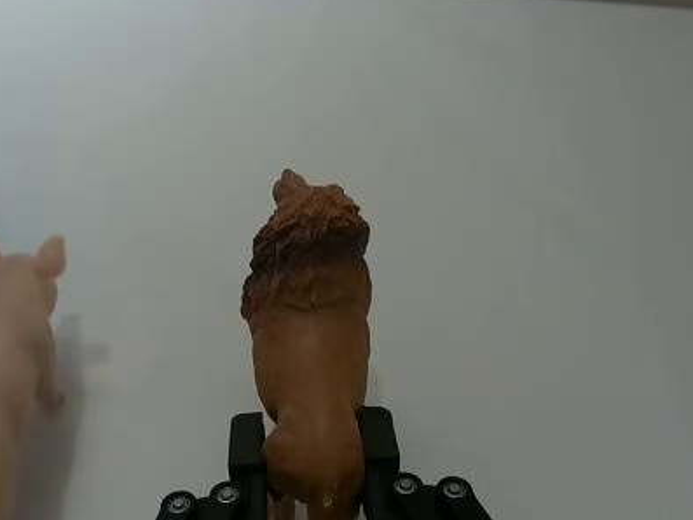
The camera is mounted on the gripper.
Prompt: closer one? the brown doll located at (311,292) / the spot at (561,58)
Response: brown doll located at (311,292)

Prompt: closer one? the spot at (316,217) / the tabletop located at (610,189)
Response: spot at (316,217)

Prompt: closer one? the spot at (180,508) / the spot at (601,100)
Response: spot at (180,508)

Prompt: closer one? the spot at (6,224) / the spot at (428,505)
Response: spot at (428,505)

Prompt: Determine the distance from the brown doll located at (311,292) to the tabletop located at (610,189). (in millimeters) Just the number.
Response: 214

